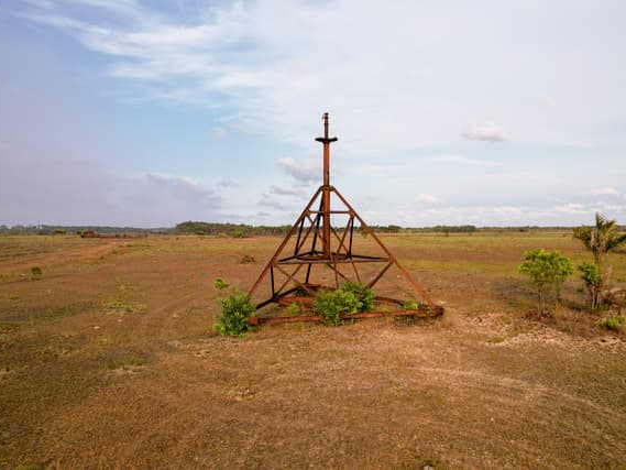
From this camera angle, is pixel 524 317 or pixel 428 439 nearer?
pixel 428 439

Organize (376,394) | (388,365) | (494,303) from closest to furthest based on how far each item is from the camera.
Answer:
(376,394), (388,365), (494,303)

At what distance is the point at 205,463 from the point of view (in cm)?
522

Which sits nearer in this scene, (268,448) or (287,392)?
(268,448)

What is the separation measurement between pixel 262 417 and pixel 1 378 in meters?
6.56

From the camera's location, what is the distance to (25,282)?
21.8m

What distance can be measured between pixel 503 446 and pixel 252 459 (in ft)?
12.6

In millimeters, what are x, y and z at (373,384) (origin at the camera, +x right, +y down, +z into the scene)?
(1300, 3208, 7500)

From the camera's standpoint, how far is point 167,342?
10.7 metres

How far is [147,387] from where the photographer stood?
7.67 meters

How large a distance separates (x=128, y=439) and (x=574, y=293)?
18.6 metres

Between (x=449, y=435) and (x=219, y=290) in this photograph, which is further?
(x=219, y=290)

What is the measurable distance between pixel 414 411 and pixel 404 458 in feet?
4.45

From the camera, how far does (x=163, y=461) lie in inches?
209

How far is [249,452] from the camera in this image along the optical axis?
542cm

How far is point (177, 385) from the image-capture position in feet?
25.5

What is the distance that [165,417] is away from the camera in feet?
21.2

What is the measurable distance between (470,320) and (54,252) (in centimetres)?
4606

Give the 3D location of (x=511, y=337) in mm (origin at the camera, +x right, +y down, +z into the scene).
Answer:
(5974, 3099, 10414)

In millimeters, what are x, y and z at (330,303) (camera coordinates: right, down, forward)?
(599, 2294, 11779)

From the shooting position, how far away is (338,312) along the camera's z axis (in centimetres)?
1170

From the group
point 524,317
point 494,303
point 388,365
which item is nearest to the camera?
point 388,365

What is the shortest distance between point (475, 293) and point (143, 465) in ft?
50.8
